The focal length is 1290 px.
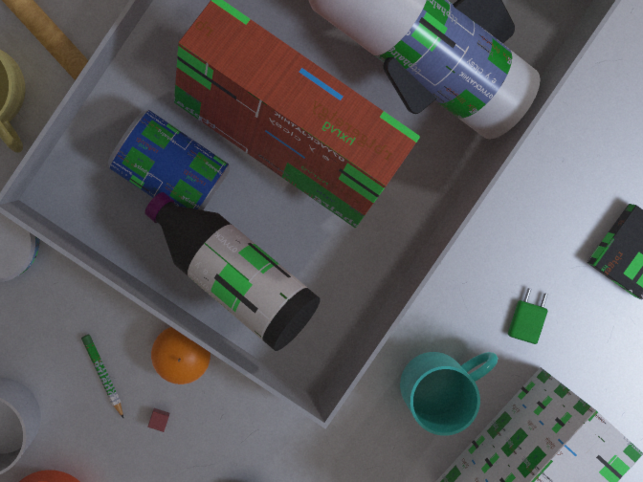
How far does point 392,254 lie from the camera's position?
1.407 metres

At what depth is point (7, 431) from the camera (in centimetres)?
139.8

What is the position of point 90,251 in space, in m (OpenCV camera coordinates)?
(-0.245, 0.012, 1.361)

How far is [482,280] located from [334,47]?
30.2 centimetres

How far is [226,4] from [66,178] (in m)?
0.317

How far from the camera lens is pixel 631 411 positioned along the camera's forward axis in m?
1.439

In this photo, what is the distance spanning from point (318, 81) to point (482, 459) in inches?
17.86

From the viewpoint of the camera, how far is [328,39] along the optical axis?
54.54 inches

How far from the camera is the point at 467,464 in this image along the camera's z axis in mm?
1387

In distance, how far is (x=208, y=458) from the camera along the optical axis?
1.417 m

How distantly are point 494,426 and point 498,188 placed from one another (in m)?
0.259

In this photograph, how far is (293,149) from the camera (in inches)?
48.20

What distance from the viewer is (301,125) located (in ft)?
3.801

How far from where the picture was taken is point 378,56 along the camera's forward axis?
1291mm

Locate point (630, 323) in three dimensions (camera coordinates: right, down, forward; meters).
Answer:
(0.342, 0.092, 1.431)

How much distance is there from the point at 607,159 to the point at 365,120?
36.9cm

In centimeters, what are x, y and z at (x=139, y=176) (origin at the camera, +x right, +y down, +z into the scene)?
(-18.7, -6.6, 132.1)

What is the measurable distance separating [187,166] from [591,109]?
1.470ft
